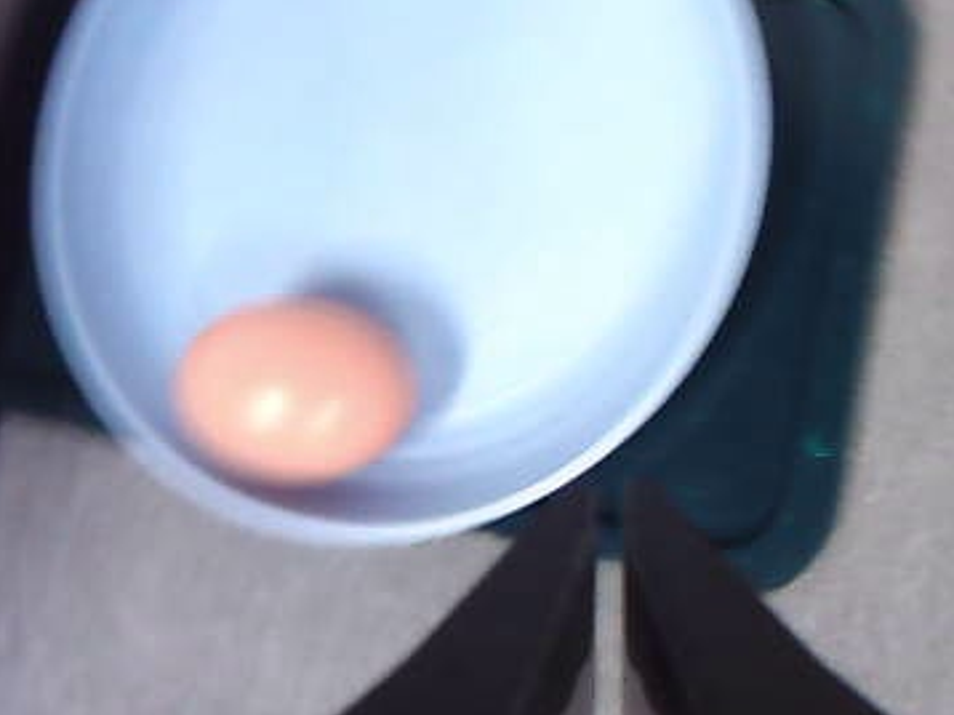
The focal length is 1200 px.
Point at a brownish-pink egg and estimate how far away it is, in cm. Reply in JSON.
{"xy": [294, 390], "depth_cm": 29.0}
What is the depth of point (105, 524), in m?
0.343
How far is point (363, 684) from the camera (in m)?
0.314
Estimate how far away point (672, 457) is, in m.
0.300
